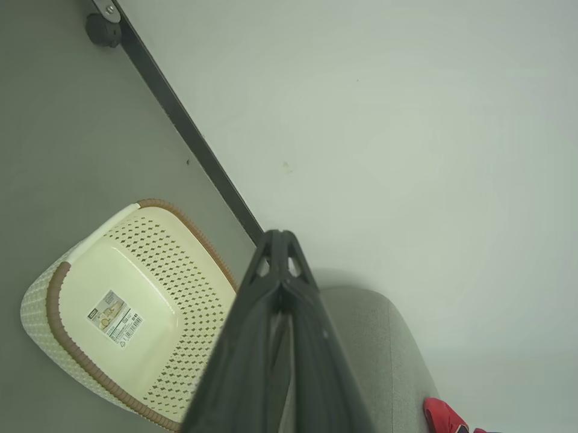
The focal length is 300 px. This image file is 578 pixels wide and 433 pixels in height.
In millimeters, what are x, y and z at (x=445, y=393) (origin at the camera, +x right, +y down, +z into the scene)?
(569, 640, 1030)

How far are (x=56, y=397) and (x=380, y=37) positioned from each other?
2.447 ft

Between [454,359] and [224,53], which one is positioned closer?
[224,53]

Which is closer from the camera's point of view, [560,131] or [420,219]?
[560,131]

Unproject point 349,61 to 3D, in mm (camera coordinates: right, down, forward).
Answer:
(111, -285, 549)

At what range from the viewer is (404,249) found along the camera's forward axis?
746 mm

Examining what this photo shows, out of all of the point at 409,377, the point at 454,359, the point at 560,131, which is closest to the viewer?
the point at 560,131

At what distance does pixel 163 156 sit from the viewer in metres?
0.640

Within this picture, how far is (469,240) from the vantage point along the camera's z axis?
68.7cm

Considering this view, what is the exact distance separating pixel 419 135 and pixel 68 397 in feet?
2.402

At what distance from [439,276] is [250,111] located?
62.2cm

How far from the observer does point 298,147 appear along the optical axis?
2.172 ft

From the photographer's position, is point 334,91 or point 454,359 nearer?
point 334,91

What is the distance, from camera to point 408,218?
2.285 feet

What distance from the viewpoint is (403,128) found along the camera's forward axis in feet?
1.941

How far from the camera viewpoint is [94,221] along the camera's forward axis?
1.539 ft

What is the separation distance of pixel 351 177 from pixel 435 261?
1.023 feet

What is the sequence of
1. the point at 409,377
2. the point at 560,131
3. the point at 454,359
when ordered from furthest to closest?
the point at 454,359 > the point at 409,377 > the point at 560,131

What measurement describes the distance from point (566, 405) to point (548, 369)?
233mm

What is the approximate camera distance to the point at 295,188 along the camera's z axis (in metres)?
0.723

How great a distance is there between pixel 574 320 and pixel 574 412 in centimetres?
50.8

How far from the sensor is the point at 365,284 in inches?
33.12

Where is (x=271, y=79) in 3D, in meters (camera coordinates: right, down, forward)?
(-0.034, -0.276, 0.595)
